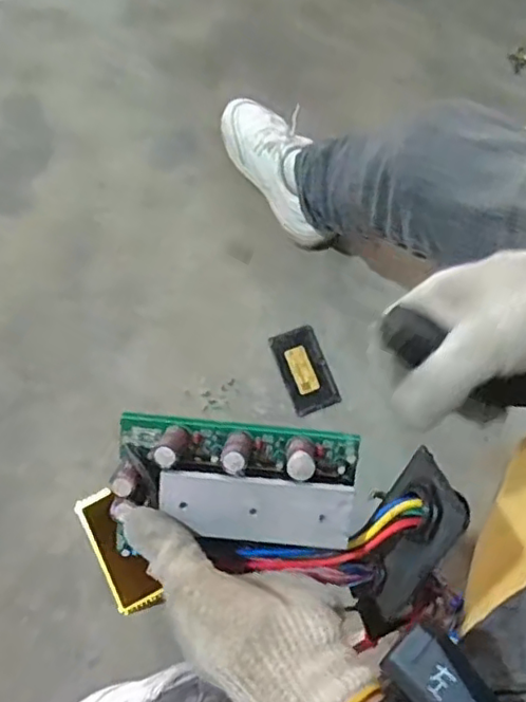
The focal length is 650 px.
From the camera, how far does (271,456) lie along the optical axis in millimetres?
386

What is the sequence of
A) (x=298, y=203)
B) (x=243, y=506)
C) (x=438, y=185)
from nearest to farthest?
(x=243, y=506) < (x=438, y=185) < (x=298, y=203)

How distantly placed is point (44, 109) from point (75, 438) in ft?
1.657

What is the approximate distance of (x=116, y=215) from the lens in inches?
39.02

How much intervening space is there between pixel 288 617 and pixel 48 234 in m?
0.737

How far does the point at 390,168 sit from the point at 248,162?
362 millimetres

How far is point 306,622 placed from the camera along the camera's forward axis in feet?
1.084

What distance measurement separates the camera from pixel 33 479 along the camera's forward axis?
850 millimetres

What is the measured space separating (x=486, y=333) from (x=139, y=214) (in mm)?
764

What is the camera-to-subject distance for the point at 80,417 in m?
0.864

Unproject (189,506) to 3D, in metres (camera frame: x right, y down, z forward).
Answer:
(-0.041, 0.089, 0.369)

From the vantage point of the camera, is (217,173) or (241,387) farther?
(217,173)

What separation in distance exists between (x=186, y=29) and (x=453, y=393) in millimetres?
901

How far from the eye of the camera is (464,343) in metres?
0.320

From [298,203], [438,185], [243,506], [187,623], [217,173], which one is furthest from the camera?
[217,173]

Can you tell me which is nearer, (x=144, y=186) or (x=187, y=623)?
(x=187, y=623)

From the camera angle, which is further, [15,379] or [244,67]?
[244,67]

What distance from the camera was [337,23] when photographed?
101.8cm

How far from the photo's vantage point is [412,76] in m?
0.988

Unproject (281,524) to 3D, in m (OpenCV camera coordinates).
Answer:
(0.011, 0.099, 0.366)

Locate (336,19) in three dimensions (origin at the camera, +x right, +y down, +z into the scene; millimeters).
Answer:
(115, -515, 1020)

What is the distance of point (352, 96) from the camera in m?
0.986

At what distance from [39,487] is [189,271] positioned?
359 mm
